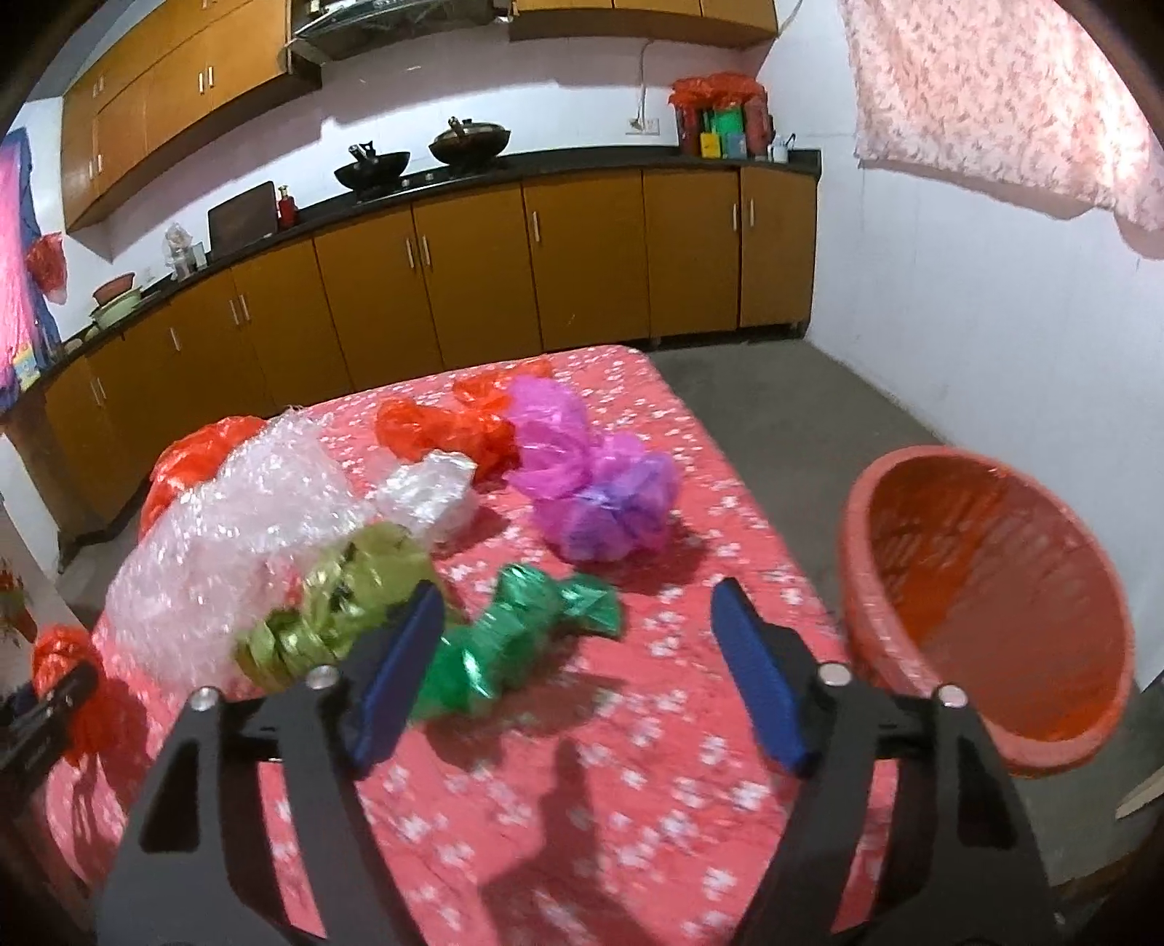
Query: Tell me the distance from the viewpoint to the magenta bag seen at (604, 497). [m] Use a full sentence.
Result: The magenta bag seen at (604, 497) is at a depth of 0.198 m.
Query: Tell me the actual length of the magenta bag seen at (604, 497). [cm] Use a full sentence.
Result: In the real world, the longest dimension of the magenta bag seen at (604, 497) is about 9.1 cm.
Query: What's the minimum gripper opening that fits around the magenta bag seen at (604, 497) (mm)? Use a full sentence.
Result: The breadth of the magenta bag seen at (604, 497) is about 61 mm.
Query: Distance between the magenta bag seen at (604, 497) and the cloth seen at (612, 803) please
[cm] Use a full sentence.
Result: Taking depth into account, the magenta bag seen at (604, 497) and the cloth seen at (612, 803) are 13.0 cm apart.
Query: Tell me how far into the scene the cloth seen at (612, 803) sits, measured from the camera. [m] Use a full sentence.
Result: The cloth seen at (612, 803) has a depth from the camera of 0.135 m.
